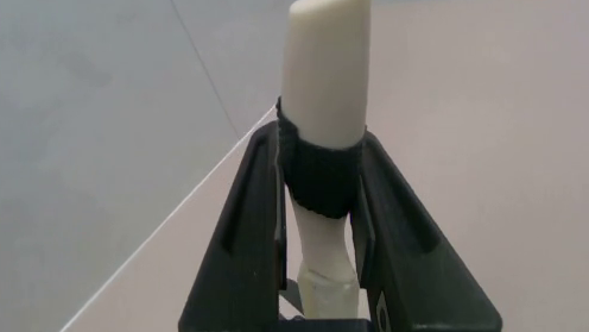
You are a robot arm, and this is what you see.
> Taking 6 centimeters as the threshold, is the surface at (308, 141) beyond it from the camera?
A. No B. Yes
B
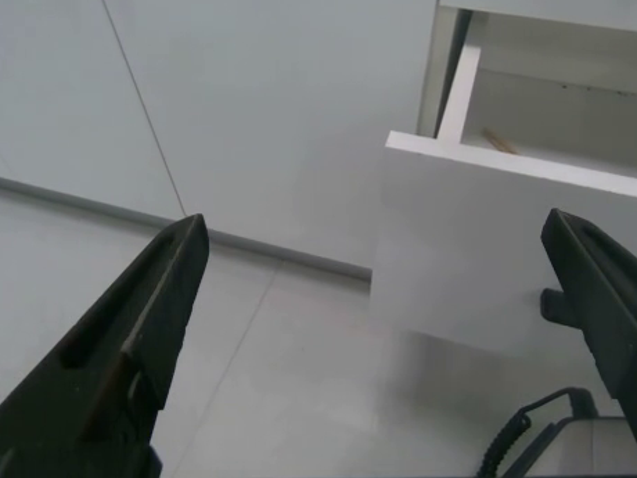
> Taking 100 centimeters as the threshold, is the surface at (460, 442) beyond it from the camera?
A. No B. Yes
A
